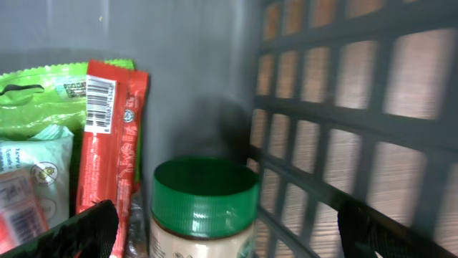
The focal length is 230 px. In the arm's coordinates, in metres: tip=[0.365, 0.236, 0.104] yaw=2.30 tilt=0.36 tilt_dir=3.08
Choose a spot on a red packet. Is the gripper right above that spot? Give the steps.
Red packet: at (117, 84)
Spot straight below the gripper: (198, 150)
Error right in the image ≈ -0.050 m
Error up in the image ≈ 0.050 m
Image right, in the arm's axes = (cos(yaw), sin(yaw)) = (cos(2.30), sin(2.30)) = (-0.666, 0.746)
Image up, in the arm's axes = (-sin(yaw), cos(yaw)) = (-0.746, -0.666)
Move = error right × image right + error up × image up = -0.050 × (-0.666, 0.746) + 0.050 × (-0.746, -0.666) = (-0.004, -0.071) m
Target = tip + move = (0.365, 0.236) + (-0.004, -0.071) = (0.361, 0.165) m
Distance to move = √((-0.004)² + (-0.071)²) = 0.071 m
Lined up (within 0.02 m)? 0.071 ≥ 0.02, so no
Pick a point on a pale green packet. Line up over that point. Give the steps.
Pale green packet: at (41, 90)
Spot straight below the gripper: (198, 150)
Error right in the image ≈ -0.088 m
Error up in the image ≈ 0.047 m
Image right, in the arm's axes = (cos(yaw), sin(yaw)) = (cos(2.30), sin(2.30)) = (-0.666, 0.746)
Image up, in the arm's axes = (-sin(yaw), cos(yaw)) = (-0.746, -0.666)
Move = error right × image right + error up × image up = -0.088 × (-0.666, 0.746) + 0.047 × (-0.746, -0.666) = (0.024, -0.097) m
Target = tip + move = (0.365, 0.236) + (0.024, -0.097) = (0.389, 0.139) m
Distance to move = √(0.024² + (-0.097)²) = 0.100 m
Lined up before the move (within 0.02 m)? 0.100 ≥ 0.02, so no
